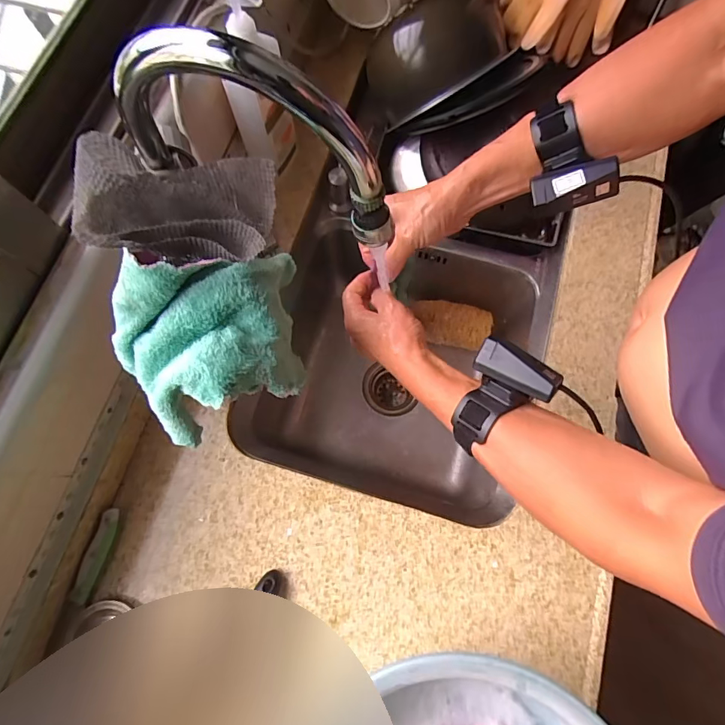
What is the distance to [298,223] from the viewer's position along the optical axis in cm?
63.7

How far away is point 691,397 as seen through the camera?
0.273 m

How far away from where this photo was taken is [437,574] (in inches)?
19.50

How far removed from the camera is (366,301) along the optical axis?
499 millimetres

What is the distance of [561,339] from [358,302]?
0.289 meters

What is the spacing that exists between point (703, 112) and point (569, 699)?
1.596 feet

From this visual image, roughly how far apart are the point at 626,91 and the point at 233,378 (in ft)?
1.265

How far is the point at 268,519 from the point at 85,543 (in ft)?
0.657

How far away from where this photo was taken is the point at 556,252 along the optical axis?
2.067 ft

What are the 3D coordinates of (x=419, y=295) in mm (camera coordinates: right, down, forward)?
(99, -117, 758)

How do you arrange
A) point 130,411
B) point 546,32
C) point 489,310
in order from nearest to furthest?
point 130,411
point 546,32
point 489,310

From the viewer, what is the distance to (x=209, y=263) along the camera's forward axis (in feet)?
1.082

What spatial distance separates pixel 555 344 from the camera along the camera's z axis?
0.572 meters

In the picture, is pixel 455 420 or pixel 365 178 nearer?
pixel 365 178

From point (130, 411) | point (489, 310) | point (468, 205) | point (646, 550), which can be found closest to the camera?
point (646, 550)

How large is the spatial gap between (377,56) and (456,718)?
0.816m

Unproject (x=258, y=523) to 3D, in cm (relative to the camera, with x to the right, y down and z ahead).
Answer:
(-12.3, 19.0, 51.2)

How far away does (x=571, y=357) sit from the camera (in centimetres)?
56.6

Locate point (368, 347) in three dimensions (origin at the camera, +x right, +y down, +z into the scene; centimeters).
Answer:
(0.6, -1.5, 44.5)

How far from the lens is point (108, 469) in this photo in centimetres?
49.5

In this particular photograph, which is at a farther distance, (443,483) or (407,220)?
(443,483)

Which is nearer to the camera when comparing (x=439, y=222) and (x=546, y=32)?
(x=439, y=222)

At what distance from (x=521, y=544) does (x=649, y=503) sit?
0.254 m
